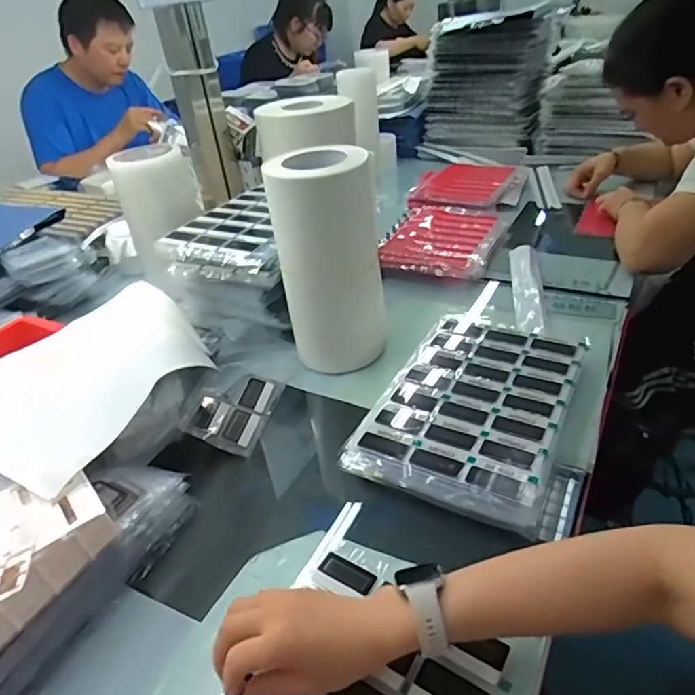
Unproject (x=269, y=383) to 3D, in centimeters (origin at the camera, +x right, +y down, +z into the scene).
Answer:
(-10.8, 4.9, 72.7)

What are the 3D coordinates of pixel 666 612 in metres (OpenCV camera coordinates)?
(0.217, 0.180, 0.360)

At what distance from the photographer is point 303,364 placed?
29.84 inches

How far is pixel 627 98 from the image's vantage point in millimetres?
1119

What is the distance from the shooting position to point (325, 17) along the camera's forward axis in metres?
2.493

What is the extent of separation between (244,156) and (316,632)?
964 mm

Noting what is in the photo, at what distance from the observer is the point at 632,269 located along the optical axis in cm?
98.3

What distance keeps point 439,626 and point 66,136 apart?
6.255 feet

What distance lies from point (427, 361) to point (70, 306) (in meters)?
0.662

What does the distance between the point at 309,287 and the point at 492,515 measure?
0.363 metres

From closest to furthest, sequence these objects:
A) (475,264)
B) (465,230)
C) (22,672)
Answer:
(22,672)
(475,264)
(465,230)

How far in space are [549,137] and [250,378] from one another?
4.400 ft

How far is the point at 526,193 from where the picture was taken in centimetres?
129.6

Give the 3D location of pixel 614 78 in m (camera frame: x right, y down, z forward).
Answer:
(0.623, -0.628, 1.237)

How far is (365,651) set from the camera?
38.7 centimetres

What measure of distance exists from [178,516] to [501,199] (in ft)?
3.297

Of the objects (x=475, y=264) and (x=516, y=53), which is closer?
(x=475, y=264)

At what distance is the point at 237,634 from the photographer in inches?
15.72

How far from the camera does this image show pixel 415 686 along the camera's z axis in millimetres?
407

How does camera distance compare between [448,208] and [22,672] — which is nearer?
[22,672]

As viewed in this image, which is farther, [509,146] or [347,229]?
[509,146]

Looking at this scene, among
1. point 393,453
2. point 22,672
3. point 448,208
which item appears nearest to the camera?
point 22,672

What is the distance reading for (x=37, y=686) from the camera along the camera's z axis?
436 millimetres
